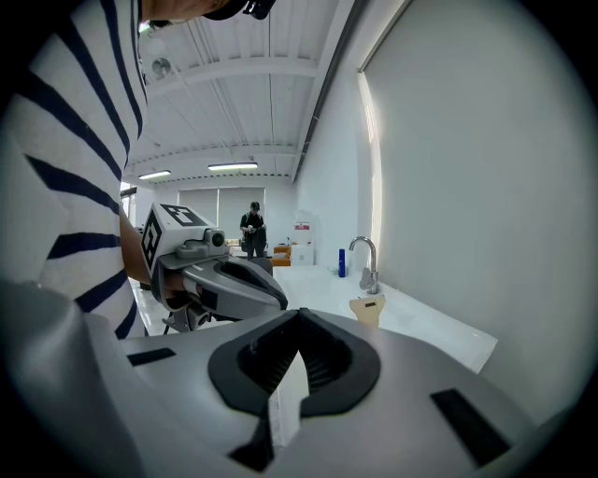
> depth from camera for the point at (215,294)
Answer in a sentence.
As far as I can tell, the point at (215,294) is 10.9 cm from the camera.
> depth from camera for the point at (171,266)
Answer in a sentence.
As far as I can tell, the point at (171,266) is 10.4 cm from the camera.
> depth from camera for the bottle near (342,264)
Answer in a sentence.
As far as I can tell, the bottle near (342,264) is 87.3 cm from the camera.
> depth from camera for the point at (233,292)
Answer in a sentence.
As far as I can tell, the point at (233,292) is 11.0 cm from the camera.
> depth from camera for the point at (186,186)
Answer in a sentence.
As far as I can tell, the point at (186,186) is 402.1 cm from the camera.
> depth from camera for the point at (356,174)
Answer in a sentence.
As far as I can tell, the point at (356,174) is 85.0 cm from the camera.
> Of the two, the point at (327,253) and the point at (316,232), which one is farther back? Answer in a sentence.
Comparing the point at (327,253) with the point at (316,232), the object at greater depth is the point at (316,232).
